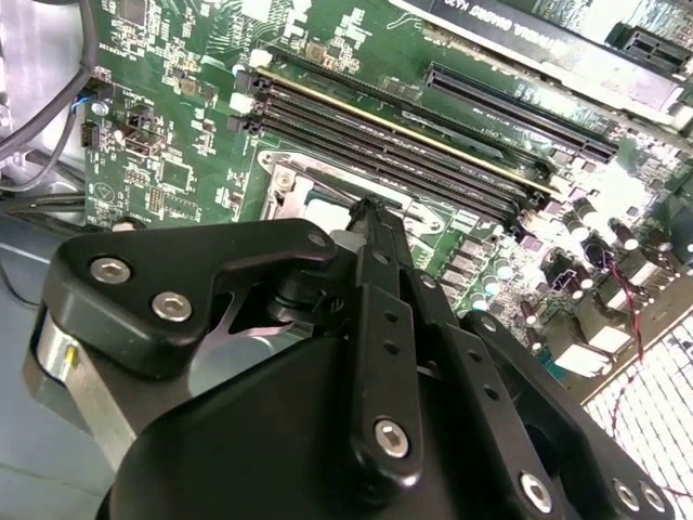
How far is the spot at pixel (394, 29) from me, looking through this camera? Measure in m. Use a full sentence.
The estimated depth of the spot at pixel (394, 29) from the camera is 0.180 m.
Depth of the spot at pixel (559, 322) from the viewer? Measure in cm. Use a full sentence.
The range from the camera to the spot at pixel (559, 322) is 24.7 cm.
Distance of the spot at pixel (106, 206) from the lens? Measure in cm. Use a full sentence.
From the lens, the spot at pixel (106, 206) is about 25.2 cm away.
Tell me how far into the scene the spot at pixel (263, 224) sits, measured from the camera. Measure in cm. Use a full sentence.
The estimated depth of the spot at pixel (263, 224) from the camera is 11.1 cm.
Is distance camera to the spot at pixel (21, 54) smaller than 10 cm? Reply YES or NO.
NO
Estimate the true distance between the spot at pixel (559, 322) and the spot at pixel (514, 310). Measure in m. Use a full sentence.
The actual distance between the spot at pixel (559, 322) and the spot at pixel (514, 310) is close to 0.025 m.
